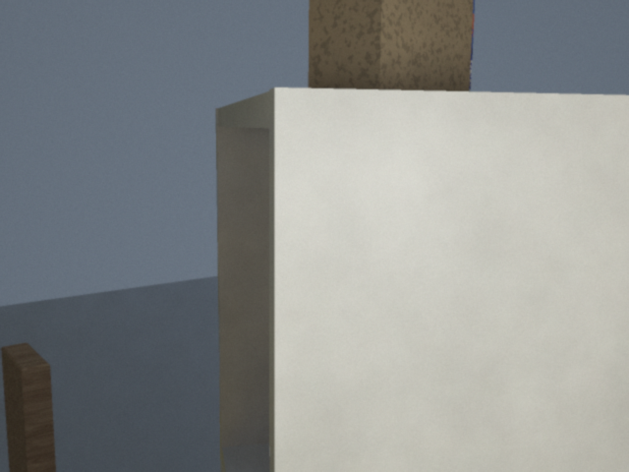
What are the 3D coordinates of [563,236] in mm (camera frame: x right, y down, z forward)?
(111, 0, 301)

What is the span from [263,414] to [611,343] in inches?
15.01

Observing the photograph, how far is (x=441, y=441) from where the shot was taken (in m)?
0.30

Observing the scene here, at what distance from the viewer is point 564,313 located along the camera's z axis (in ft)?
1.01

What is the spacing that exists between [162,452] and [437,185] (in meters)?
2.54

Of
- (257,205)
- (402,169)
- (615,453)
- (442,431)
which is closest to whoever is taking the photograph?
(402,169)

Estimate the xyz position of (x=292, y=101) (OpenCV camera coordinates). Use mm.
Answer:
(-9, -53, 267)

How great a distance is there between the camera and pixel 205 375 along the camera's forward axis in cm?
340.0

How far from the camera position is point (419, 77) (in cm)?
39.5

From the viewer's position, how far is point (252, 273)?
0.60 meters

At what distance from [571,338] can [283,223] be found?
146 mm

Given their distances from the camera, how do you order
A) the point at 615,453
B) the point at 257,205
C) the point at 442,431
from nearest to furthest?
1. the point at 442,431
2. the point at 615,453
3. the point at 257,205

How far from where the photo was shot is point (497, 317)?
0.987 feet

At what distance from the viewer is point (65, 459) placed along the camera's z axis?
2.53 metres

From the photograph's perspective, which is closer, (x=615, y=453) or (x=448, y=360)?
(x=448, y=360)

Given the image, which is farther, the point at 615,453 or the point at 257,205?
the point at 257,205

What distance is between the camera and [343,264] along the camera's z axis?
0.28m

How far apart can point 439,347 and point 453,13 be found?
224 millimetres

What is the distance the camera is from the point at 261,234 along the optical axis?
0.60m

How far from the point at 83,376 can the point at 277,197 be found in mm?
3378

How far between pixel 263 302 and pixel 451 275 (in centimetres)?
33.7

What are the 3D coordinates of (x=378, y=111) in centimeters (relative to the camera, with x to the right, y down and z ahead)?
(2.6, -5.1, 27.5)
